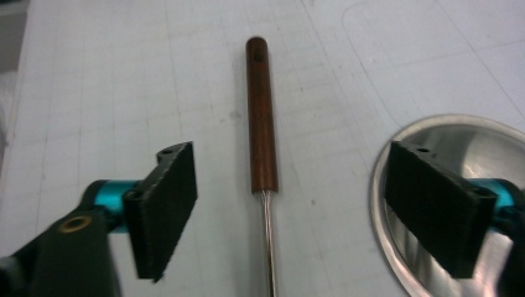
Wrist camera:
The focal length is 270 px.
Give the depth of the brown handle relative to the camera. (in centimeters) Somewhere near 16.7cm.
The brown handle less wide than 3cm? Yep.
Can you tell how far the thin metal shaft located at <265, 194> is from the camera (centimeters)? 16.6cm or so.
What distance is there between the thin metal shaft located at <265, 194> and the brown handle located at <263, 160> (centimeters)? 2.1cm
